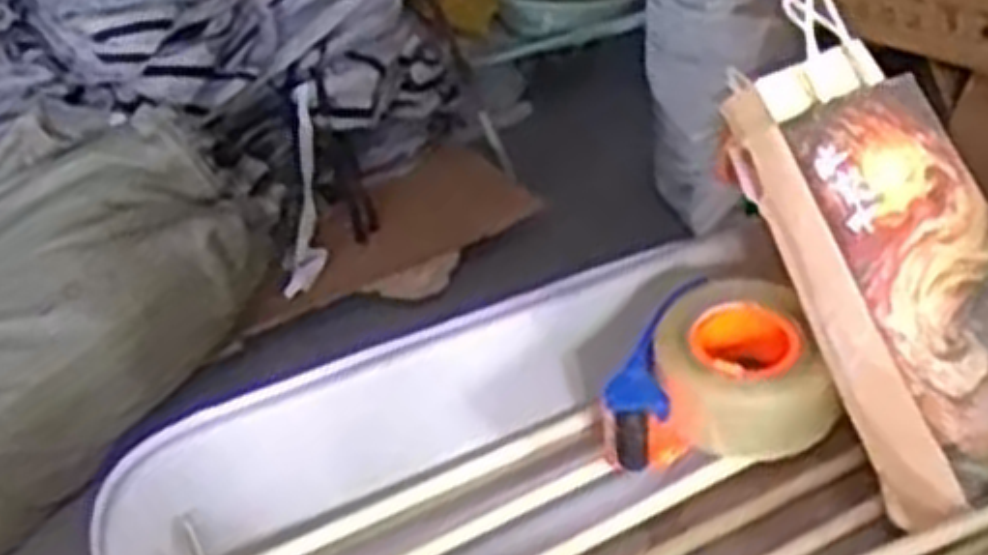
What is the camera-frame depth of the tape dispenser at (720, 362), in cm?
103.4
